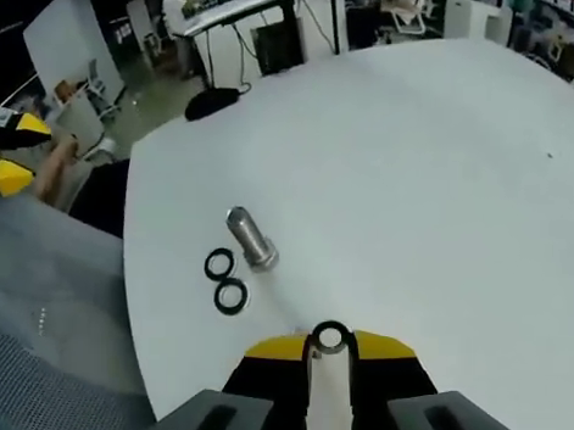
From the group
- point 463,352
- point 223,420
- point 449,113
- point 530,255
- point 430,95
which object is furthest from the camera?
point 430,95

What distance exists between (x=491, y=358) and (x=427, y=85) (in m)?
0.437

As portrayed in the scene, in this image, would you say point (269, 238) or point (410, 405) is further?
point (269, 238)

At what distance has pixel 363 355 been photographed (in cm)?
7.9

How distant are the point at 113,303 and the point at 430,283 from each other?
342mm

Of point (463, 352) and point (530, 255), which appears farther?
point (530, 255)

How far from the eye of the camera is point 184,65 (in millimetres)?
3416

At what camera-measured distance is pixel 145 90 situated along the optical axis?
3571 millimetres

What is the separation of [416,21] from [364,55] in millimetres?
2019

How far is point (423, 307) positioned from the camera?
17.6 cm

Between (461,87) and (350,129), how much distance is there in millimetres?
272

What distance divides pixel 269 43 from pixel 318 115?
2053 millimetres

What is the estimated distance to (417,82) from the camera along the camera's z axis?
1.265 ft

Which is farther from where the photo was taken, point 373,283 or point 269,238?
point 269,238

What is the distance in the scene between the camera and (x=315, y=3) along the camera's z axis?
148.3cm

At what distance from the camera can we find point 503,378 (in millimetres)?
117

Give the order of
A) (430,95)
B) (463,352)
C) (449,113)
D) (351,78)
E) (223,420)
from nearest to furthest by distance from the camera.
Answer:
(223,420) < (463,352) < (449,113) < (430,95) < (351,78)

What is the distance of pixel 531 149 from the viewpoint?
0.787 ft

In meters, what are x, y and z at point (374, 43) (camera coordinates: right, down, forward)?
(0.748, -1.594, 1.887)

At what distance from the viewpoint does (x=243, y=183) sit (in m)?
0.307

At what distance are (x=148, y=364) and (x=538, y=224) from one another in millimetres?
432

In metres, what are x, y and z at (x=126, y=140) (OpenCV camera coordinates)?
(-1.898, -0.854, 2.494)

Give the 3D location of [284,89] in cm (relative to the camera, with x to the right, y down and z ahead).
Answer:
(-1.0, -23.4, 44.3)
